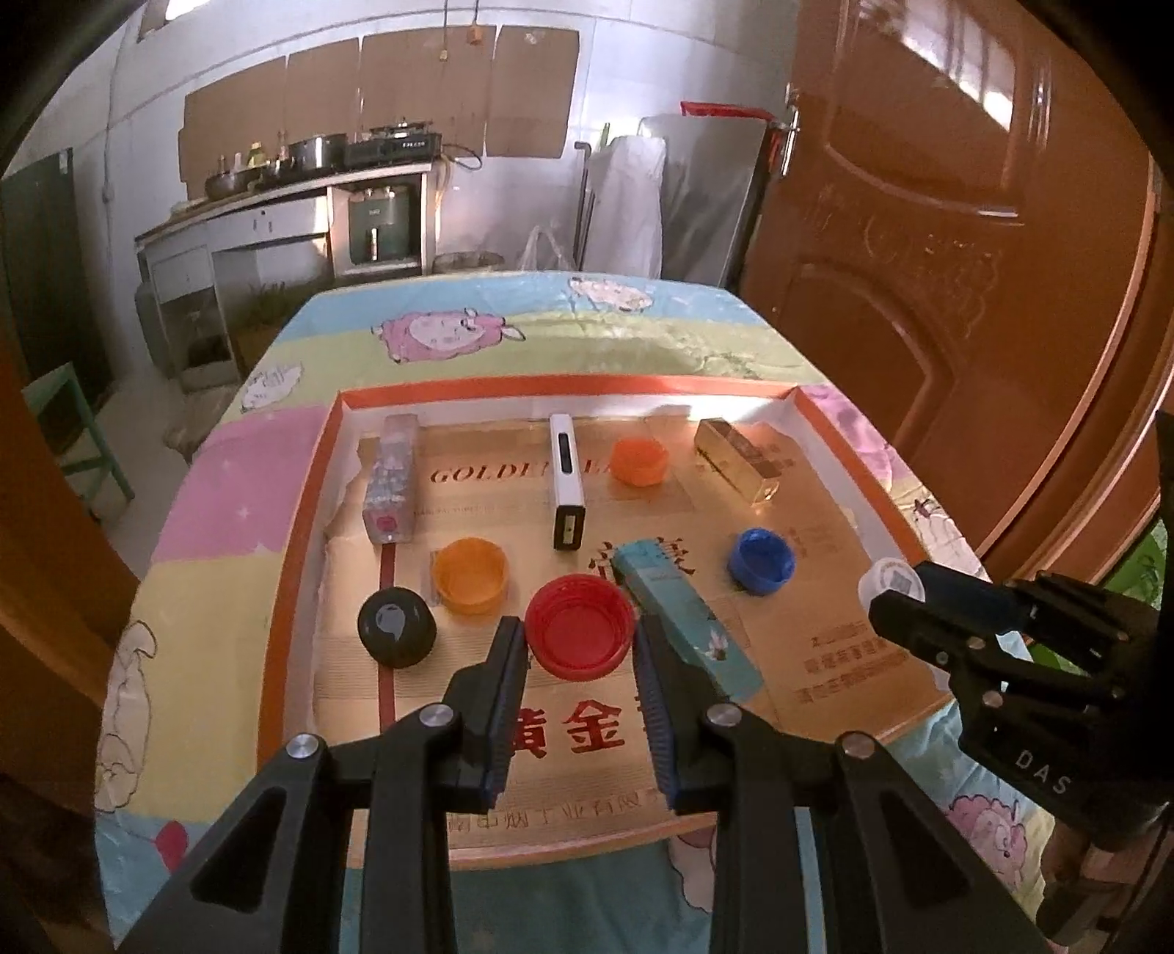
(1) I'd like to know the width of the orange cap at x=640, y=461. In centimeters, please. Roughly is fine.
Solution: ~3 cm.
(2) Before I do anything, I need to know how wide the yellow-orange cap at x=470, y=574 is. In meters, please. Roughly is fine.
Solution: ~0.03 m.
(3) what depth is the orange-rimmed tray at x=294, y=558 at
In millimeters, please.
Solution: ~152 mm.
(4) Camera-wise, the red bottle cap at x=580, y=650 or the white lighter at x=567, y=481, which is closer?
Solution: The red bottle cap.
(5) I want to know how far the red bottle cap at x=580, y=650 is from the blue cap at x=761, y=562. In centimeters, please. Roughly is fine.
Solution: ~12 cm.
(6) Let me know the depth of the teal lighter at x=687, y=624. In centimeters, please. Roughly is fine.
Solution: ~17 cm.
